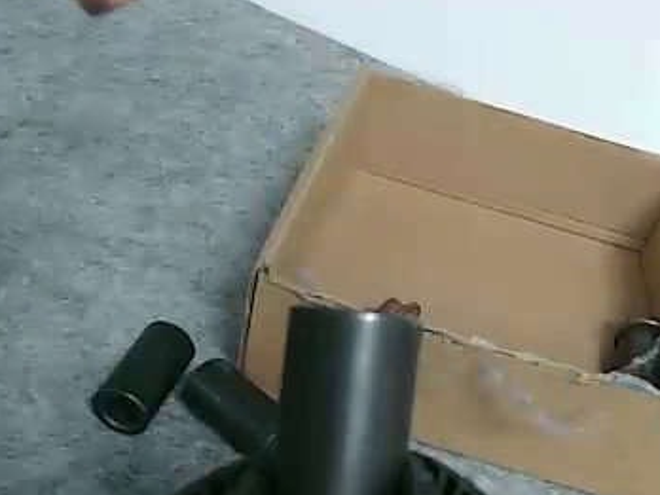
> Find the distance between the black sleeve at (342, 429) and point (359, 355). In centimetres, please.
1.0 cm.
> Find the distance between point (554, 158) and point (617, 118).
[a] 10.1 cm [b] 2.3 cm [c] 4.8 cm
[a]
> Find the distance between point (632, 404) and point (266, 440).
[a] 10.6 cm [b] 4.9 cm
[a]
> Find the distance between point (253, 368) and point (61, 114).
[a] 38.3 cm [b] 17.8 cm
[b]
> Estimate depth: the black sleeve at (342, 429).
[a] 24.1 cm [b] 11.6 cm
[b]
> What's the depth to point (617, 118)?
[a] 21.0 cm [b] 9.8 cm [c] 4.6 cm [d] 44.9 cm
[d]
